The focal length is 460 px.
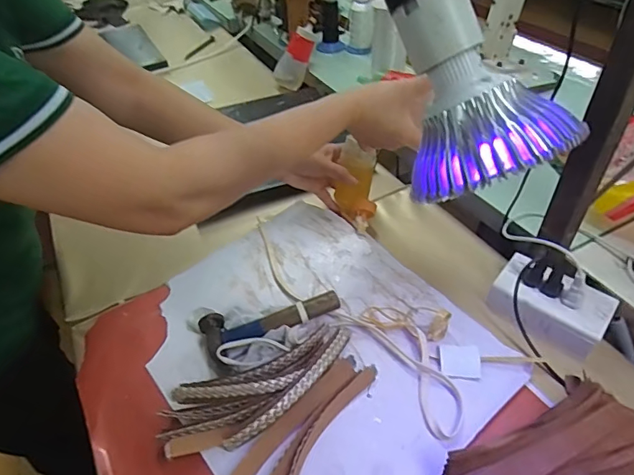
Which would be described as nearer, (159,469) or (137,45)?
(159,469)

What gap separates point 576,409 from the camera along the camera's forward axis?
418mm

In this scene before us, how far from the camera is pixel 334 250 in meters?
0.620

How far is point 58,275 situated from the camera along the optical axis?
613 millimetres

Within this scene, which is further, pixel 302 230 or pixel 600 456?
pixel 302 230

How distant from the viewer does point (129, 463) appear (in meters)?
0.438

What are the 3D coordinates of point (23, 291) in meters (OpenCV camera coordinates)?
(-0.352, 0.065, 0.548)

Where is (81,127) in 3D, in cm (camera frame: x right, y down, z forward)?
(-16.1, -7.5, 31.2)

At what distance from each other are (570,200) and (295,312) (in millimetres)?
326

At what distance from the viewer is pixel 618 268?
21.52 inches

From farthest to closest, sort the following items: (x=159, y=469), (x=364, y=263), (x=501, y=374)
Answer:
(x=364, y=263)
(x=501, y=374)
(x=159, y=469)

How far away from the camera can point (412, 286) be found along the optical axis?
571 millimetres

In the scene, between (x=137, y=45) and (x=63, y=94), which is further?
(x=137, y=45)

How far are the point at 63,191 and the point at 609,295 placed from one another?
21.66 inches

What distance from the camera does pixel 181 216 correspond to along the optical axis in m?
0.376

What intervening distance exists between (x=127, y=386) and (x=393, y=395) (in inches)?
11.35

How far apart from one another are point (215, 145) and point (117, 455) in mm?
319

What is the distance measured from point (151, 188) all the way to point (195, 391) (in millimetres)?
227

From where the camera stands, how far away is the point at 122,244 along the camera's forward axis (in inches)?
25.88

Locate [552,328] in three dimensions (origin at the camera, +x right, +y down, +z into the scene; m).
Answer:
(0.263, 0.102, 0.511)

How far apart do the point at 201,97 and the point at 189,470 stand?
780 millimetres

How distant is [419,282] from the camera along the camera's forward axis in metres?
0.576

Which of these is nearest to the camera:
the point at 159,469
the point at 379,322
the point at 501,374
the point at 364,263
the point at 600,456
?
the point at 600,456
